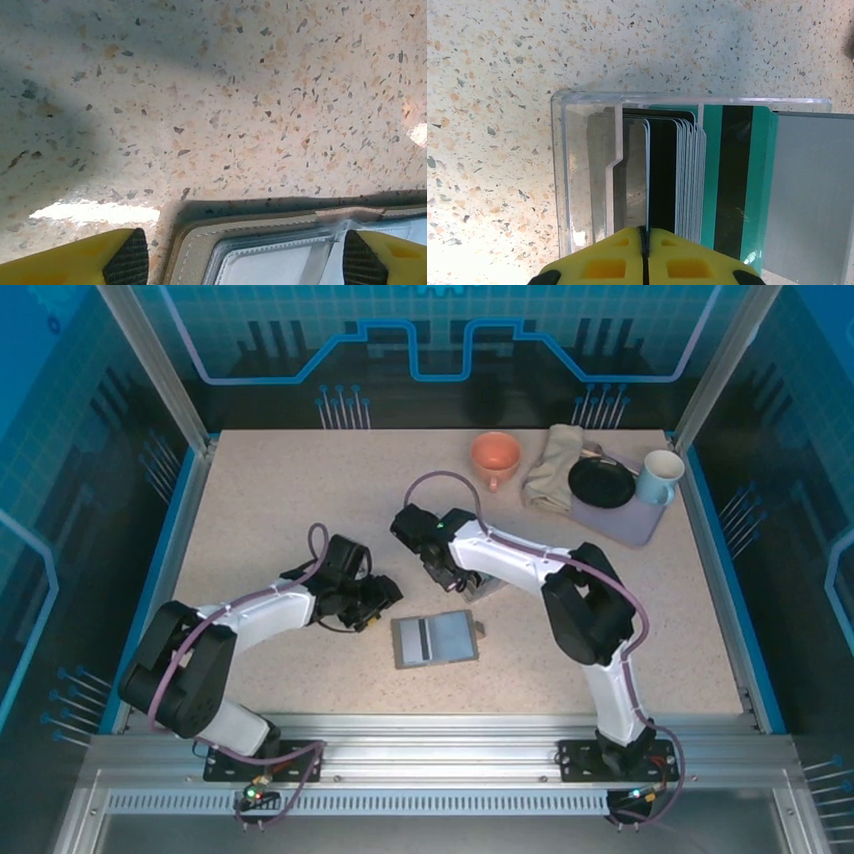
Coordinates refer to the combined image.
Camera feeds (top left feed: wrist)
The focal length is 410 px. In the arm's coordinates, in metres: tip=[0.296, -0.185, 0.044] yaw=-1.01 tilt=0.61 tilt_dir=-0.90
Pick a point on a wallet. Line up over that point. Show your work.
Wallet: pixel (292, 269)
Where the gripper would land: (179, 179)
Offset right in the image ≈ 0.035 m
Offset up in the image ≈ -0.044 m
Image right, in the arm's axes = (cos(yaw), sin(yaw)) = (cos(-1.01), sin(-1.01)) = (0.532, -0.847)
Image up, in the arm's axes = (-sin(yaw), cos(yaw)) = (0.847, 0.532)
Move = offset right × image right + offset up × image up = 0.035 × (0.532, -0.847) + (-0.044) × (0.847, 0.532) = (-0.019, -0.053) m
Target = tip + move = (0.296, -0.185) + (-0.019, -0.053) = (0.277, -0.238) m
Distance to move = √((-0.019)² + (-0.053)²) = 0.056 m
Lined up to begin with (within 0.02 m)? 0.056 ≥ 0.02, so no
